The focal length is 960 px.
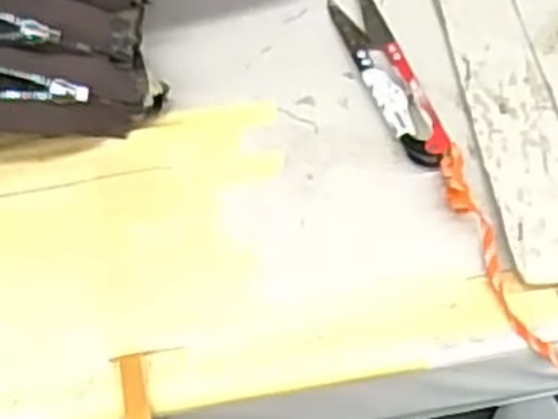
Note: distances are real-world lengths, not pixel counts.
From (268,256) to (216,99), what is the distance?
0.268ft

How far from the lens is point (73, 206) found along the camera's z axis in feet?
1.311

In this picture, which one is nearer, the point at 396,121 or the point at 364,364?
the point at 364,364

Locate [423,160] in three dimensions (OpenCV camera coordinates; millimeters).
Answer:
(61, -20, 405)

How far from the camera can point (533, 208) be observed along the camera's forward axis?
0.392 meters

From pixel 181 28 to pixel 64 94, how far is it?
7.5cm

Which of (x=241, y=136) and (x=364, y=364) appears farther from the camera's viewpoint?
(x=241, y=136)

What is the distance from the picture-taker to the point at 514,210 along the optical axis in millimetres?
390

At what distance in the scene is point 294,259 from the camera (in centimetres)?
38.7

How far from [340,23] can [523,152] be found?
0.106 metres

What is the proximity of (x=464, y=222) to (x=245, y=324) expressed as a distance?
3.85 inches

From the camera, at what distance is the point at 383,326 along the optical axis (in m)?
0.369

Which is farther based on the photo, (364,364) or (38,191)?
(38,191)

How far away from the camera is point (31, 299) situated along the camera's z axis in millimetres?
378

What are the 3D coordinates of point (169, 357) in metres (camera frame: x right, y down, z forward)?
(-0.042, 0.057, 0.366)

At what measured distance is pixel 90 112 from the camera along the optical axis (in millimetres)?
405

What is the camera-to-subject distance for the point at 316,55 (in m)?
0.439

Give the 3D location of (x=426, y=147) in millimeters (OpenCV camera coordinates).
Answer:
(62, -26, 401)

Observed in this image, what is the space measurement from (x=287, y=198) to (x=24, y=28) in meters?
0.124

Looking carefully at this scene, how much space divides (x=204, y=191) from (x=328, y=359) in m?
0.090

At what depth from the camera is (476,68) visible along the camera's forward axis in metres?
0.433
